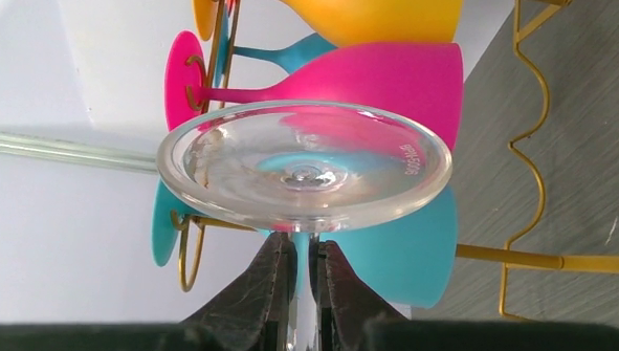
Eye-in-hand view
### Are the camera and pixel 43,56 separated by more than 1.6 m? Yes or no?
no

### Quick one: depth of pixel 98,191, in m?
0.850 m

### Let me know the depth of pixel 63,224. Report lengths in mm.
801 mm

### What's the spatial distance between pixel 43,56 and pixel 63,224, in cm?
28.8 cm

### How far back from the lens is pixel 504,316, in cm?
48.8 cm

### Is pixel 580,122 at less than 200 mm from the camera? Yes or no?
no

